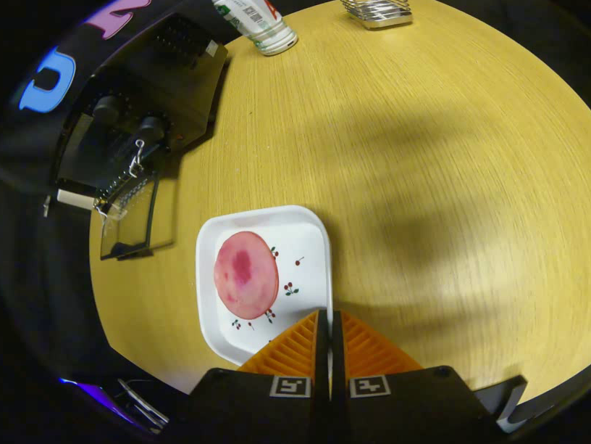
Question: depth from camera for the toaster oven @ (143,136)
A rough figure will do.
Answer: About 8 inches.

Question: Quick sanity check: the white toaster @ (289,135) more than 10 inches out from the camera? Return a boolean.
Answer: Not visible.

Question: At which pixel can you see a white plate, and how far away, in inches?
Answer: (306,238), 7 inches

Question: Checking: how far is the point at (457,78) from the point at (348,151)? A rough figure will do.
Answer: About 6 inches.

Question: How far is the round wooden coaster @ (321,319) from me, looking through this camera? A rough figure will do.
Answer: Not found.

